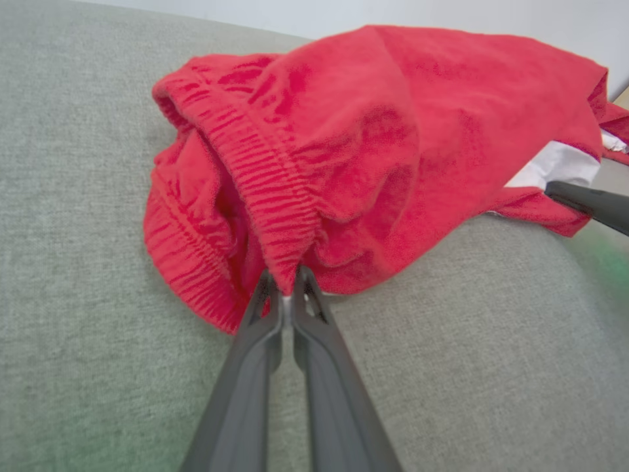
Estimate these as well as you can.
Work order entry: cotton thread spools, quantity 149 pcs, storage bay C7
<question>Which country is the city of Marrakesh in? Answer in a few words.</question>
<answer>Morocco</answer>
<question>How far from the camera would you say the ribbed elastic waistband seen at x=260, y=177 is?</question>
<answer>roughly 90 millimetres</answer>
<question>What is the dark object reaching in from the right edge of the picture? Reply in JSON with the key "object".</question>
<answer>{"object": "dark pointed tool, possibly another gripper's finger"}</answer>
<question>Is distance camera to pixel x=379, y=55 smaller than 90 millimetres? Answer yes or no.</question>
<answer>no</answer>
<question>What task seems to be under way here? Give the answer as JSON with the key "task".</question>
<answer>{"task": "handling a piece of clothing, perhaps to fold or straighten it"}</answer>
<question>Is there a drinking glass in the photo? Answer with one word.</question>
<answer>No</answer>
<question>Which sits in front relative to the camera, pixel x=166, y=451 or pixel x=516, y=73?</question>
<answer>pixel x=166, y=451</answer>
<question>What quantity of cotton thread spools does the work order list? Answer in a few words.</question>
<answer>149 pcs</answer>
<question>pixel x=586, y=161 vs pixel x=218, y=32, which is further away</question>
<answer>pixel x=218, y=32</answer>
